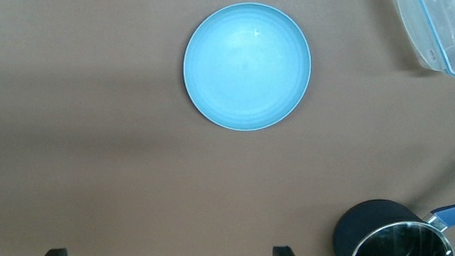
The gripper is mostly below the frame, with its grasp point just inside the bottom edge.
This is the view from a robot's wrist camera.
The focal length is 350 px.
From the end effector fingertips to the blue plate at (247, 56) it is 0.438 m.
